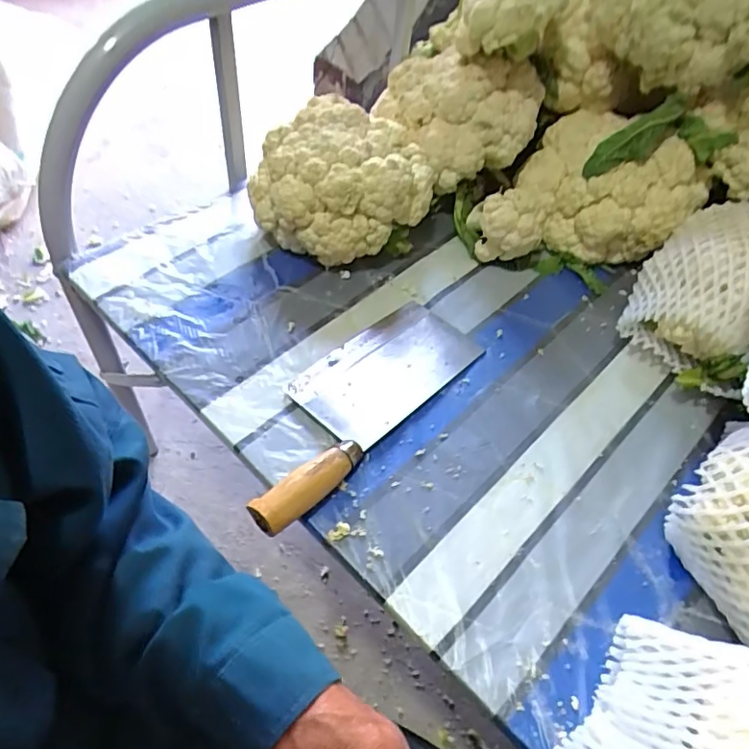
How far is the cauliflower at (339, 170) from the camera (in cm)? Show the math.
Edge pixels: (268, 236), (404, 128)
True size: about 18.1 cm
Apparent size = sqrt((404 - 268)^2 + (236 - 128)^2) = 174 px
Focal length: about 560 px
Depth = focal length * true size / apparent size = 560 * 18.1 / 174 = 58.3 cm
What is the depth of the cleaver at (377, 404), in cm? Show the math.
Edge pixels: (247, 510), (450, 324)
True size: about 24.1 cm
Apparent size = sqrt((450 - 247)^2 + (510 - 324)^2) = 275 px
Depth = focal length * true size / apparent size = 560 * 24.1 / 275 = 49.1 cm
